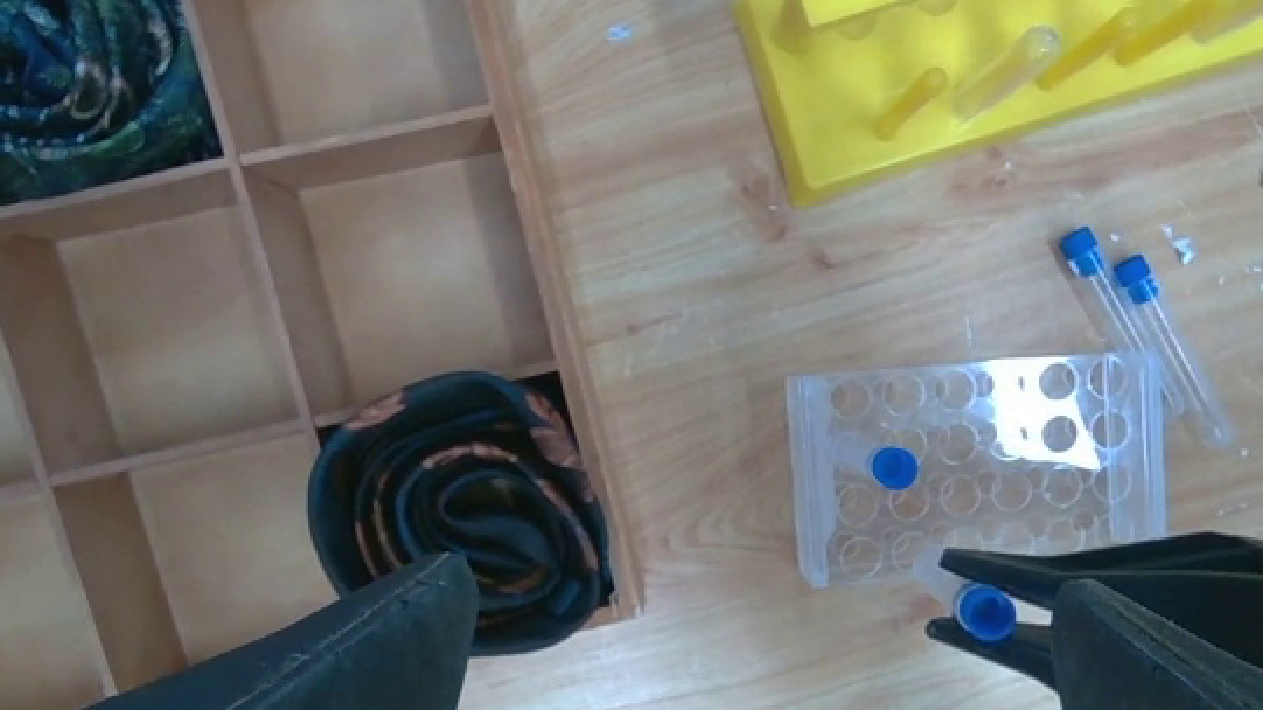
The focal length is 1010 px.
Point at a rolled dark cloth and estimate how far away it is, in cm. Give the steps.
Position in the image: (458, 507)
Edges: (406, 385), (505, 655)
Size in pixels = sqrt((505 - 406)^2 + (655 - 385)^2) = 288 px
Physical size ≈ 9.0 cm
Distance = focal length * physical size / size in pixels = 1010 * 9.0 / 288 = 31.6 cm
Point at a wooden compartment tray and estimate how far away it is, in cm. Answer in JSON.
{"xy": [106, 239], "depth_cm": 35.3}
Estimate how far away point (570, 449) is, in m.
0.299
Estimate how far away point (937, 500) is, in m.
0.387
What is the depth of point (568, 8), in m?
0.365
